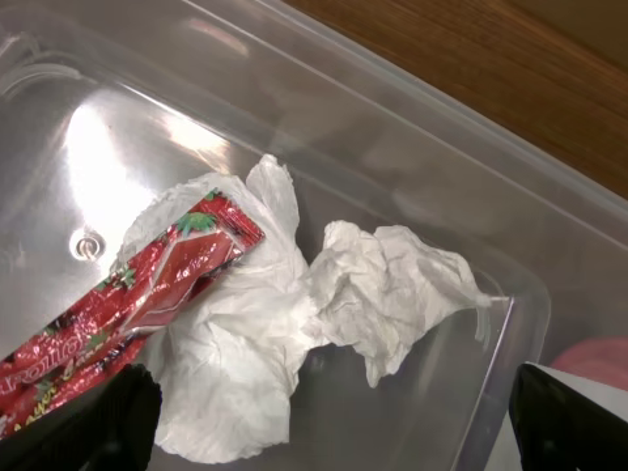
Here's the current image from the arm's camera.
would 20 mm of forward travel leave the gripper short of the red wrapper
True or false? True.
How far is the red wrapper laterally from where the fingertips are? Left: 90 mm.
